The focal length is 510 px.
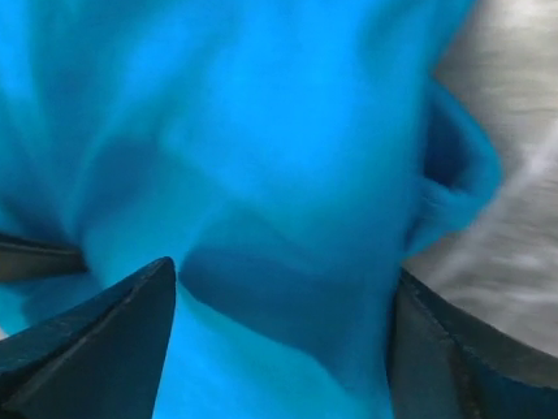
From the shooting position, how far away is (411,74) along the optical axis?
10.7 cm

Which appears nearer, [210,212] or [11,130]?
[210,212]

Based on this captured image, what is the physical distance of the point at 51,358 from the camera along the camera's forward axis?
0.261ft

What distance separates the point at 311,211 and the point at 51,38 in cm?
11.0

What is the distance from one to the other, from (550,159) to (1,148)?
0.20 m

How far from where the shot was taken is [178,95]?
0.472 ft

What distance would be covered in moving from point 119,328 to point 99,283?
11.0 cm

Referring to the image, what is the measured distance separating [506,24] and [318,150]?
0.05 m

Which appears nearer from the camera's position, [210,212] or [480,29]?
[480,29]

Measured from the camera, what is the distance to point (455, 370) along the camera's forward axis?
0.08 m

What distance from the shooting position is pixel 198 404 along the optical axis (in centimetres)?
17.0

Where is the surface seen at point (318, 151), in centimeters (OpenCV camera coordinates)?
(0.9, -1.4, 12.1)

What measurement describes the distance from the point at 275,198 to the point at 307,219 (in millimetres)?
11

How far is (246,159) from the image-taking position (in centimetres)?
13.4

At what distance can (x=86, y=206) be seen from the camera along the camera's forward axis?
0.617 feet

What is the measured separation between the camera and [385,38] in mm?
107

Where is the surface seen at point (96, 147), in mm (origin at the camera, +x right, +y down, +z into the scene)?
(-61, -21, 172)

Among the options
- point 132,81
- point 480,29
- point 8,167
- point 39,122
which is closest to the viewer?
point 480,29

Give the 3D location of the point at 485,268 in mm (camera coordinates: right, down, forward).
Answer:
(54, 15, 131)

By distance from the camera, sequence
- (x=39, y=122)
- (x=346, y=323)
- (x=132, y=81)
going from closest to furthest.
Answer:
(x=346, y=323) < (x=132, y=81) < (x=39, y=122)

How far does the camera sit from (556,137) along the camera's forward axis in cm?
11.0

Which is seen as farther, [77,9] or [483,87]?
[77,9]
